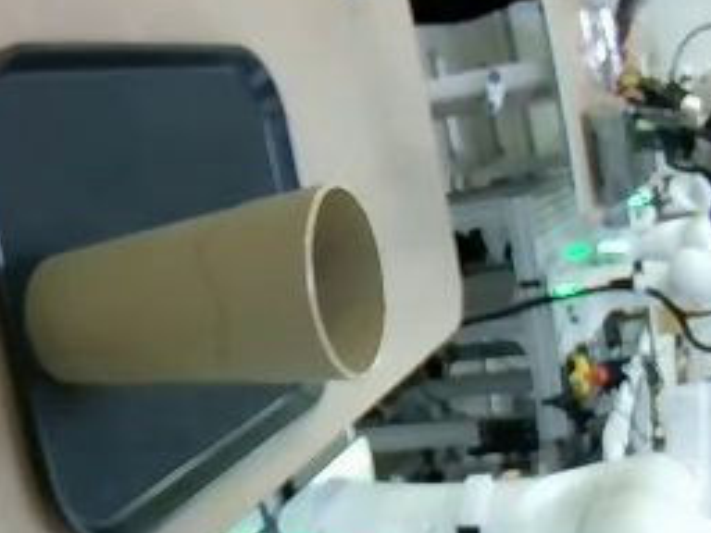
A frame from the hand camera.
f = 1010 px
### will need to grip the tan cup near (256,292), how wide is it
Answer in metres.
0.070 m

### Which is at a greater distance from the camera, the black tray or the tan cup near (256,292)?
the black tray

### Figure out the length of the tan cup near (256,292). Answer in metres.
0.170 m

